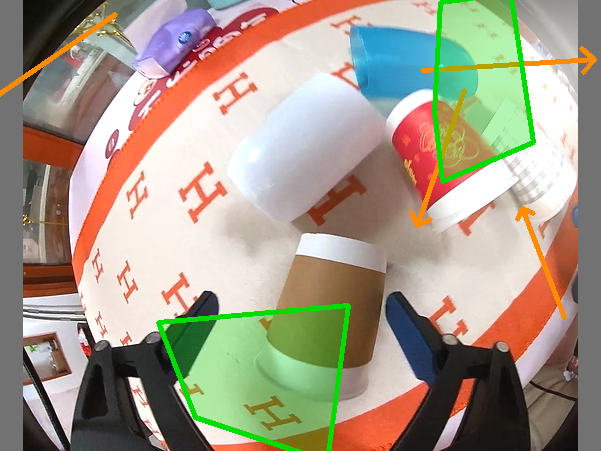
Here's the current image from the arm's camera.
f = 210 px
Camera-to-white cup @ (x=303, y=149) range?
roughly 10.9 centimetres
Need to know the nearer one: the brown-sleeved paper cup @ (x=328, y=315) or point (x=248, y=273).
the brown-sleeved paper cup @ (x=328, y=315)
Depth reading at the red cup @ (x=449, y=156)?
roughly 8.5 centimetres
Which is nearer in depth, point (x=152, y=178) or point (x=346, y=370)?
point (x=346, y=370)
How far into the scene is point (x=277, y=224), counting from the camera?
roughly 16.4 centimetres
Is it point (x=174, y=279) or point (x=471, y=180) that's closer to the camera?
point (x=471, y=180)
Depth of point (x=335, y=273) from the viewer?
roughly 9.8 centimetres
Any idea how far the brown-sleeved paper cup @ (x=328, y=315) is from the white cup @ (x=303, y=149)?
roughly 8.6 centimetres
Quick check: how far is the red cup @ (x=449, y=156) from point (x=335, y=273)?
roughly 8.6 centimetres
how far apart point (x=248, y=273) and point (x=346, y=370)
roughly 10.8 centimetres
